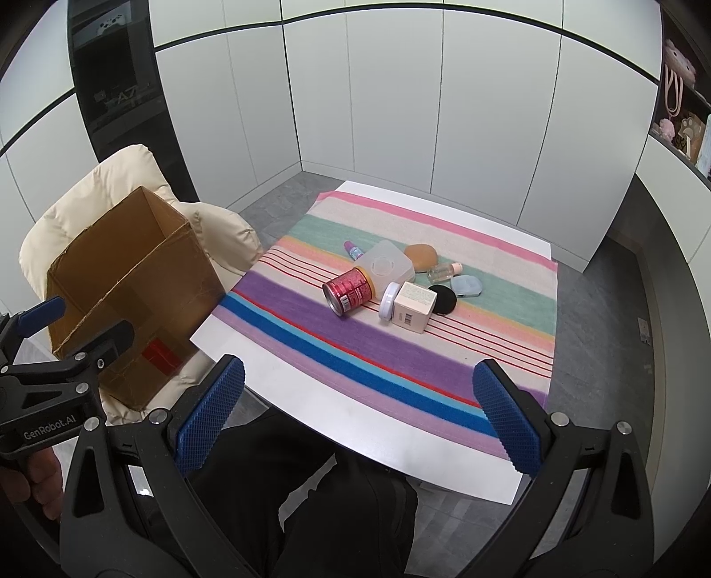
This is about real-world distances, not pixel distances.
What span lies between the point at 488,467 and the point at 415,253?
36.9 cm

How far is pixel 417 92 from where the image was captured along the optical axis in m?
0.978

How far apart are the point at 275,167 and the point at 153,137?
809 mm

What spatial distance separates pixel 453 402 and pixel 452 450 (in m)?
0.066

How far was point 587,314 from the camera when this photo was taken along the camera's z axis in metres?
0.884

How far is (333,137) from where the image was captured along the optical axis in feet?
4.600

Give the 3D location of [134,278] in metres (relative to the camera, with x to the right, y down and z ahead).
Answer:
(-0.294, -0.002, 0.274)

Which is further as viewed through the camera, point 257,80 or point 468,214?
point 257,80

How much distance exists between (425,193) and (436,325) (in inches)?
43.09

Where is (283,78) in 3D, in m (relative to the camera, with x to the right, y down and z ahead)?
(-0.419, -1.149, 1.219)

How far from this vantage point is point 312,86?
47.82 inches

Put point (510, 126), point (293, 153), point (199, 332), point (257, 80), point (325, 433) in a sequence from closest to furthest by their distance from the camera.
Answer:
point (325, 433) → point (199, 332) → point (510, 126) → point (257, 80) → point (293, 153)

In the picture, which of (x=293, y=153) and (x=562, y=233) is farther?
(x=293, y=153)

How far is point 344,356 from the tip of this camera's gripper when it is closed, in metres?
0.257

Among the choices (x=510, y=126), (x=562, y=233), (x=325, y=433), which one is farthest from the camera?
(x=562, y=233)

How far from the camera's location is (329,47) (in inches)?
39.14

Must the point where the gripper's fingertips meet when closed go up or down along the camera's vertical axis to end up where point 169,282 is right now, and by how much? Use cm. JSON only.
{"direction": "up", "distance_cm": 3.2}

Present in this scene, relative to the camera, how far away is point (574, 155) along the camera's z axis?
750 mm

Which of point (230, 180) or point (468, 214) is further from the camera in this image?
point (230, 180)

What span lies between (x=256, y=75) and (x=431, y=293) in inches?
56.51

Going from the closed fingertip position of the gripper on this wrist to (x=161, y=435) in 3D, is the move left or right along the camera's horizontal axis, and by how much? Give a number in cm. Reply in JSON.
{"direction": "left", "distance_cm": 5.8}

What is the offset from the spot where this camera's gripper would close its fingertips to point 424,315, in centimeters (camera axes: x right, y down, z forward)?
(9.0, 1.2, 23.1)

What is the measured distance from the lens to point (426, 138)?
1.121 m

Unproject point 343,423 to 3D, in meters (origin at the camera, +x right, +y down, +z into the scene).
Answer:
(-0.017, 0.182, 0.312)

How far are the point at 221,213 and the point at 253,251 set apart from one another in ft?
0.358

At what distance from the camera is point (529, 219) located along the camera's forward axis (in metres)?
1.075

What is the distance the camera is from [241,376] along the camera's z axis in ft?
0.338
